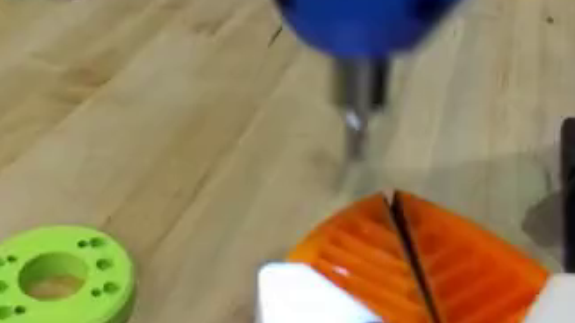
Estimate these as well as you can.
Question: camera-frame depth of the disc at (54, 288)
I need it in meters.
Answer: About 0.363m

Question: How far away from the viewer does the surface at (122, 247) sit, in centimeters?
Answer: About 40.3cm

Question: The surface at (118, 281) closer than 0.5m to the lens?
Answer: Yes

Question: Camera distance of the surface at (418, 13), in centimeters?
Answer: About 10.5cm

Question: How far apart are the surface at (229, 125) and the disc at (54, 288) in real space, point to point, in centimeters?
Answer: About 21.2cm

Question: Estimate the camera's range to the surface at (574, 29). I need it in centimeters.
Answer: About 76.3cm

